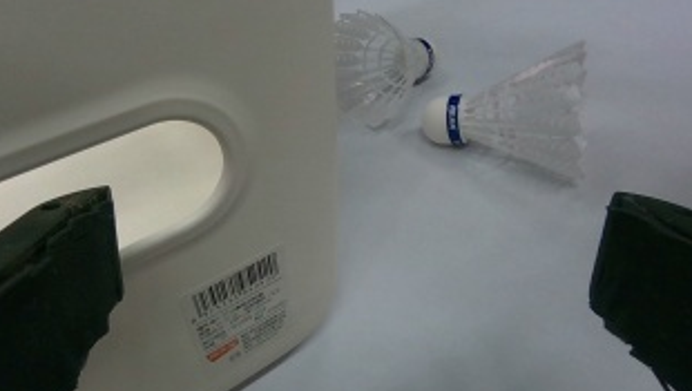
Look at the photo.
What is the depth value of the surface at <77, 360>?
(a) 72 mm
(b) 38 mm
(a)
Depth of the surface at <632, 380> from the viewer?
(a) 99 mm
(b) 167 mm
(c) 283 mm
(b)
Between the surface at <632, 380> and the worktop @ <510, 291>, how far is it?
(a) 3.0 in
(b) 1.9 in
(b)
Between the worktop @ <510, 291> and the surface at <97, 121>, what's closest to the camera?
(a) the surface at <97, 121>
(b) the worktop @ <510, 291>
(a)
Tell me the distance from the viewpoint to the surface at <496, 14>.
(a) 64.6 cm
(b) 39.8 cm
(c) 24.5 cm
(b)
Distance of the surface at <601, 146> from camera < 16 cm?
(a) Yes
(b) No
(b)
